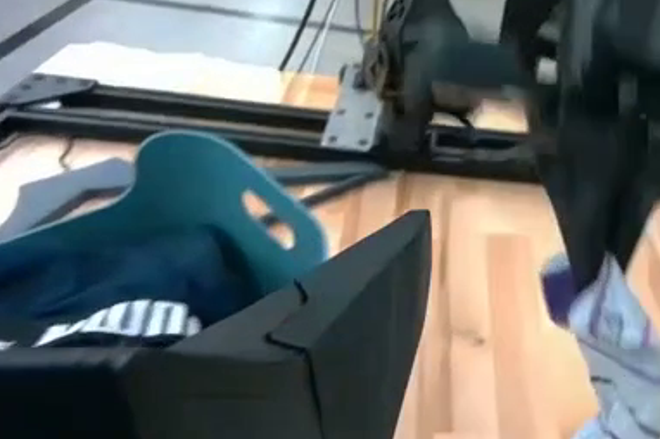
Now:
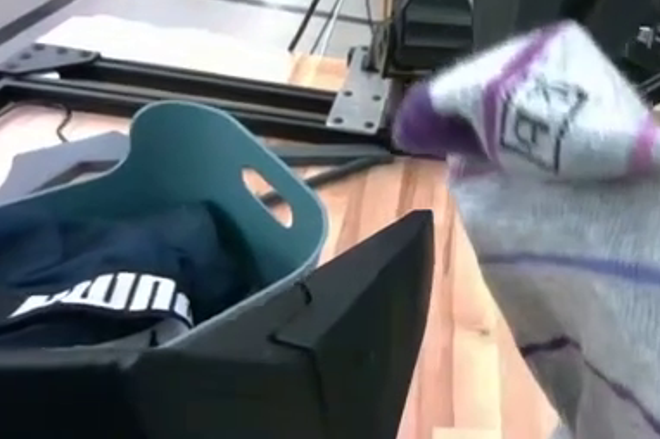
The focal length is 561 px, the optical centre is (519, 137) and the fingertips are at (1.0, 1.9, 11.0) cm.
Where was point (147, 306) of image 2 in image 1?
[161, 331]
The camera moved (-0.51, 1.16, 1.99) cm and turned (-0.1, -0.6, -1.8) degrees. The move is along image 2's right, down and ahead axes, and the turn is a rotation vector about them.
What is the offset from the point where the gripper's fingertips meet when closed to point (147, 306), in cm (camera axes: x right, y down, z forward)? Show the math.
Same point in image 1: (161, 331)
Lens distortion: small
Without the rotation = (161, 331) rotated by (0.1, 0.6, 1.8) degrees = (164, 317)
Shift in x = 164 − 147 = 17 px
Pixels from centre = 164 − 519 = -355 px
Depth = (focal length × move right − pixels from centre × move ahead) / shift = (561 × (-0.51) − (-355) × 1.99) / 17 = (-286.11 − (-706.45)) / 17 = 420.34 / 17 = 24.7 cm
Right of the camera ≈ -16.6 cm
Down from the camera ≈ 7.5 cm
From the fingertips = (right, down, depth) − fingertips = (-16.6, 7.5, 24.7) − (1.0, 1.9, 11.0) = (-17.6, 5.6, 13.7) cm
Between the fingers? no
